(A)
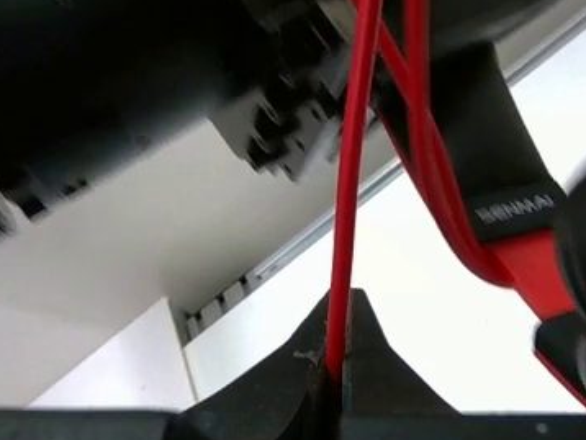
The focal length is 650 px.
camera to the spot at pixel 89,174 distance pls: 14.0 cm.
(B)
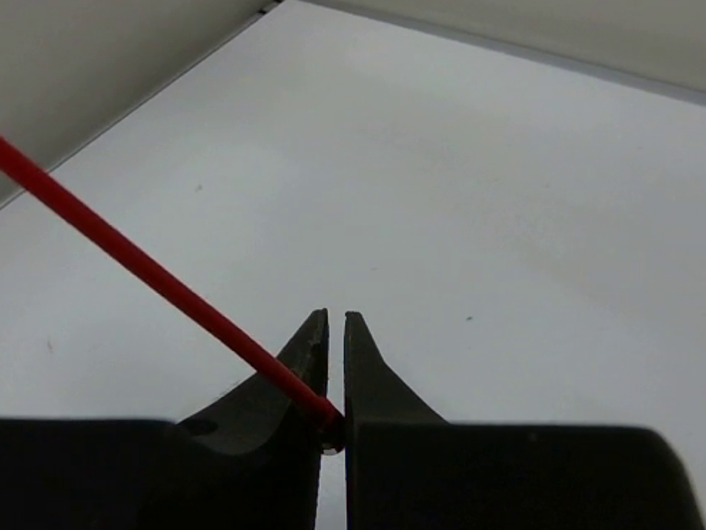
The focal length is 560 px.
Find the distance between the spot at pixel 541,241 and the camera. 39.1 cm.
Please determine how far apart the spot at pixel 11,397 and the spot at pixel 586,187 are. 43.4 cm.
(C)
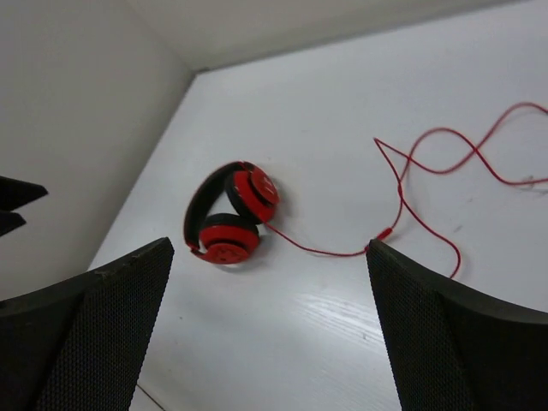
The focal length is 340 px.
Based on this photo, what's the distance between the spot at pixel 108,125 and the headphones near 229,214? 54.8 cm.
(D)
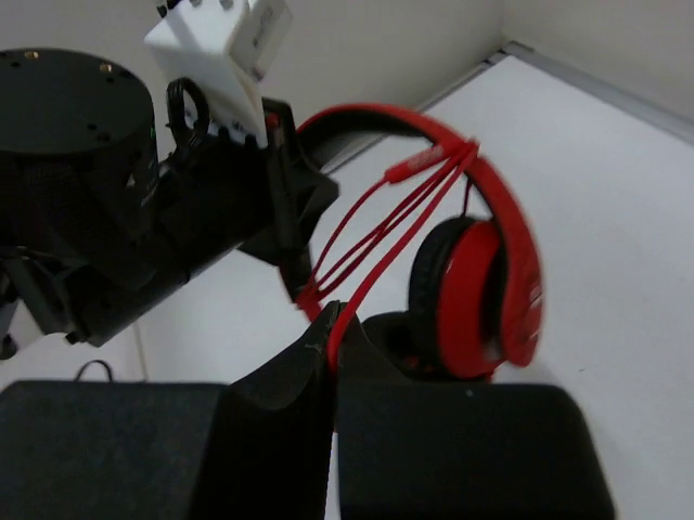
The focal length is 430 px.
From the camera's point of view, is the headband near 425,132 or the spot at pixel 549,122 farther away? The spot at pixel 549,122.
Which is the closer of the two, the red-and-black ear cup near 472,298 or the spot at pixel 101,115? The spot at pixel 101,115.
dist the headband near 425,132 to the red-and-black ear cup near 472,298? 8.8 cm.
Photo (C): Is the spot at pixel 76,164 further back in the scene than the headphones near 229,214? Yes.
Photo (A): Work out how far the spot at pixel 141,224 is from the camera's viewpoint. 60.1 cm.
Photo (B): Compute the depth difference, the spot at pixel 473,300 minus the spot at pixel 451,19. -21.4 cm.
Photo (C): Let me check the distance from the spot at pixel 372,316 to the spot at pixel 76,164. 75.1 cm.
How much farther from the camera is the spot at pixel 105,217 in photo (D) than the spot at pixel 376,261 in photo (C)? 2.4 cm.
